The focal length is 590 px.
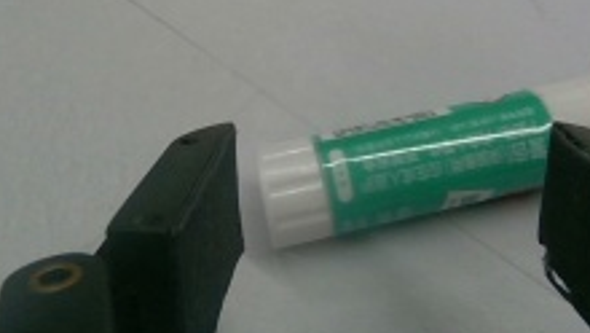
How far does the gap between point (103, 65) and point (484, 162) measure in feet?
0.403

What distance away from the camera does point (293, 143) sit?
140 millimetres

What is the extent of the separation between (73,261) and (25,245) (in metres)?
0.099

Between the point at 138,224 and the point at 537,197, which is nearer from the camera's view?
the point at 138,224

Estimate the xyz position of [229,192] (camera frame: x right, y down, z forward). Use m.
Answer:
(-0.010, 0.004, 0.093)

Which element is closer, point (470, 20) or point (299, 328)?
point (299, 328)

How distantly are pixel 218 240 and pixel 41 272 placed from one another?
0.079ft

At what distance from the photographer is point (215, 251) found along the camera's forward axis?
0.280ft

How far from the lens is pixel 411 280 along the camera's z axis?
145mm

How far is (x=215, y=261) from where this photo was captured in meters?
0.085

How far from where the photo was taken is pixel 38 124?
7.07 inches

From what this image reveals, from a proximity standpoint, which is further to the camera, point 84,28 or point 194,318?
point 84,28

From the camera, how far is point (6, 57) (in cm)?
19.4

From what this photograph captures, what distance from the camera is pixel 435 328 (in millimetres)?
139

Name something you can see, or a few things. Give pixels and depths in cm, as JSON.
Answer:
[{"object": "smooth cylindrical glue stick", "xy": [451, 165], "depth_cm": 13.5}]

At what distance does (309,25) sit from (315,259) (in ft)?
0.267

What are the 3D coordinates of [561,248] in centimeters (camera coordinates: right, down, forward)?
(4.2, 1.3, 8.9)

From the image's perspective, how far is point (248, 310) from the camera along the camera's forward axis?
146 mm
